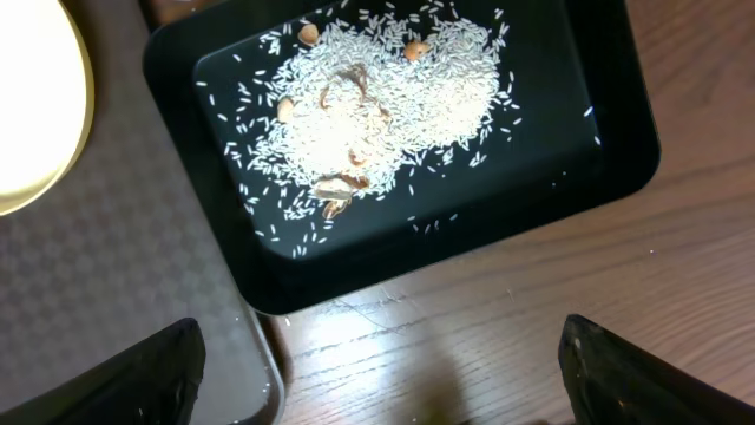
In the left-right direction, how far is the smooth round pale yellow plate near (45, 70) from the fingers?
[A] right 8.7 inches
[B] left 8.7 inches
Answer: [B] left 8.7 inches
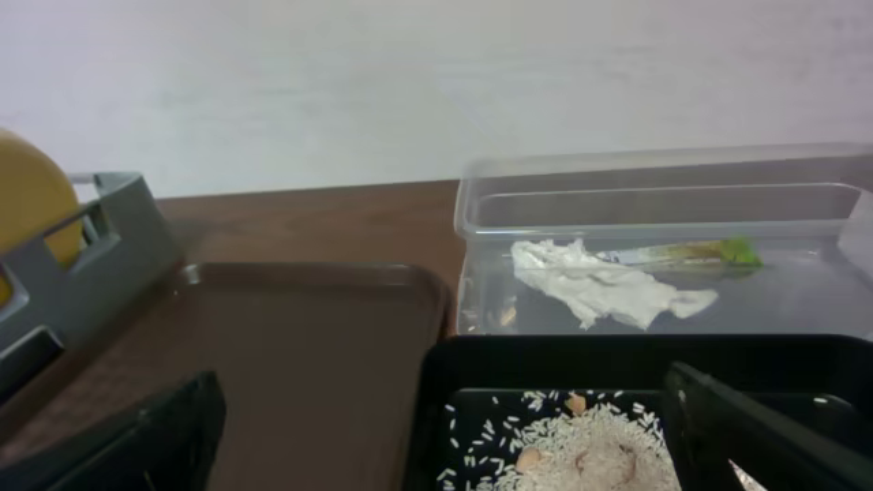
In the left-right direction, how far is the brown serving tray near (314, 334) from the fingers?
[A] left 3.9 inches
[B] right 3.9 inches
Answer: [A] left 3.9 inches
